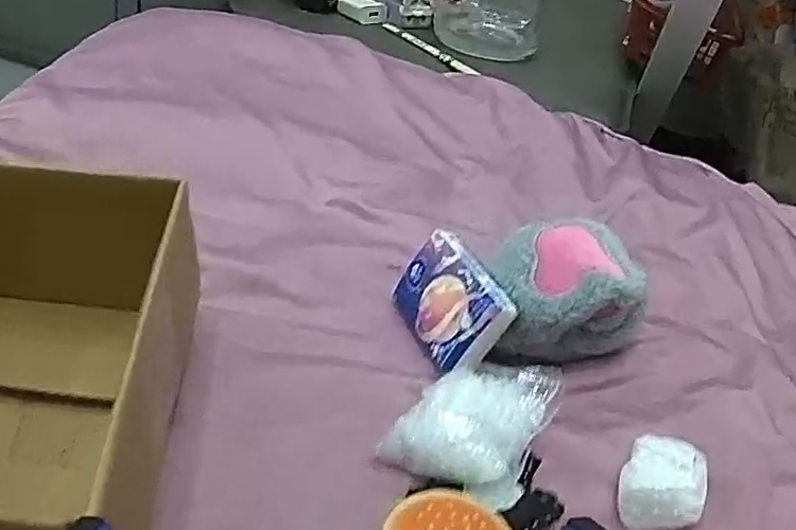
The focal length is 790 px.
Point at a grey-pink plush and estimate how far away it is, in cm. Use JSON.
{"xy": [570, 292], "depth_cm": 40.2}
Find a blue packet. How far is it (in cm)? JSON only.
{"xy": [453, 302], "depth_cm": 42.3}
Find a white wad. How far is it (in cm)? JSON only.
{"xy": [662, 484], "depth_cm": 34.9}
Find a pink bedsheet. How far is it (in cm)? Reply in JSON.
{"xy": [719, 292], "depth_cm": 49.6}
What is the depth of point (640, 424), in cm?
40.7
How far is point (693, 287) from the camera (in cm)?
49.8
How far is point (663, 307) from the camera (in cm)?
48.3
